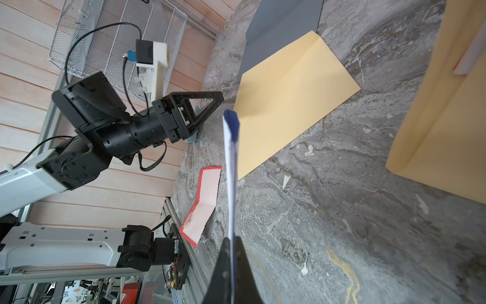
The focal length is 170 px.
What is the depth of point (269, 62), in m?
0.27
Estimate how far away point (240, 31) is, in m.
0.51
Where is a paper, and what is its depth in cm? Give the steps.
Pixel: (301, 82)
Opposite edges: (251, 68), (300, 134)
Size in the image = sqrt((300 - 251)^2 + (134 - 68)^2) = 82 px
Physical size: about 13.2 cm
Depth = focal length * physical size / size in the image = 170 * 13.2 / 82 = 27.4 cm
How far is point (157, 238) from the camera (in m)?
0.46
